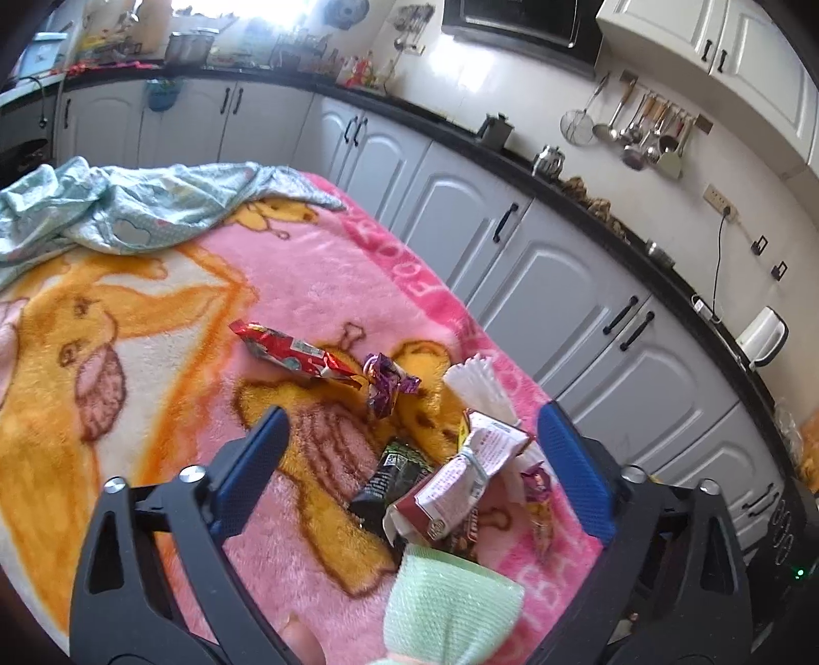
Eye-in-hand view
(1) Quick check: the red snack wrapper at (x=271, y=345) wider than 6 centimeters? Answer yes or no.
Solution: No.
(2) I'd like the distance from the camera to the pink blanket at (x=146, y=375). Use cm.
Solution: 16.5 centimeters.
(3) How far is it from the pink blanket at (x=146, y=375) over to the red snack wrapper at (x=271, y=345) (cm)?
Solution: 10.3 centimeters.
